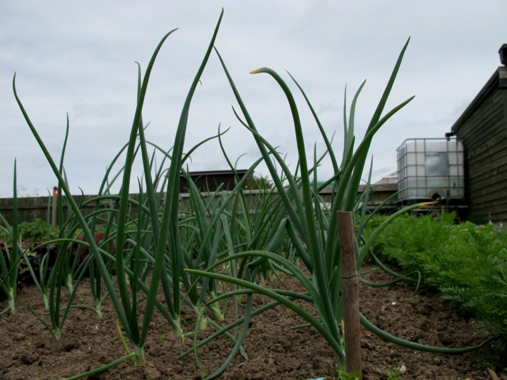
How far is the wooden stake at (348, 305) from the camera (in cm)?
89.4
